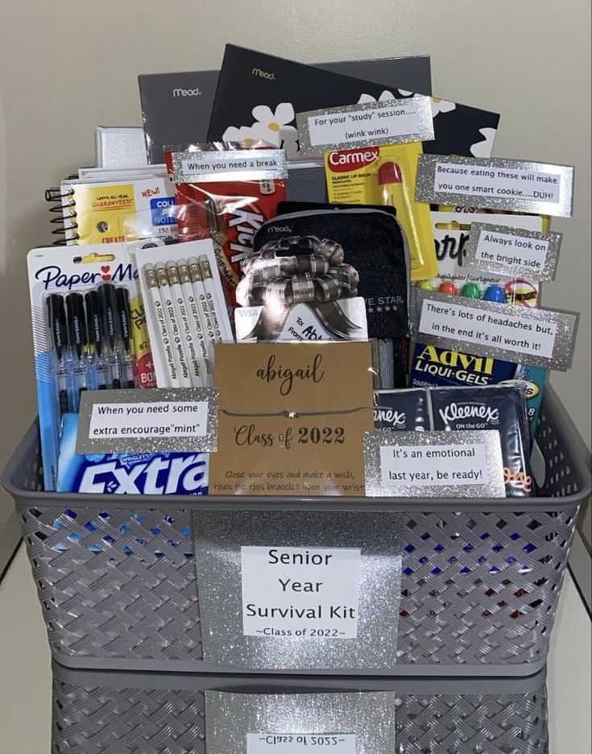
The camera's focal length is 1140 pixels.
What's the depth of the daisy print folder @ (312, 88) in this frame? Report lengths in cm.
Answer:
89.0 centimeters
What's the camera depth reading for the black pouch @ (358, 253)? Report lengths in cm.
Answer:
81.3 centimeters
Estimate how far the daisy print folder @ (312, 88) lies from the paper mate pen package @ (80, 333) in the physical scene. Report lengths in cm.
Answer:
27.6 centimeters
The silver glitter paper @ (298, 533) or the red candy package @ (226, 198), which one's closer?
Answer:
the silver glitter paper
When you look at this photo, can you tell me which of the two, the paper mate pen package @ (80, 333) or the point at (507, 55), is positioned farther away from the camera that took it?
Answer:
the point at (507, 55)
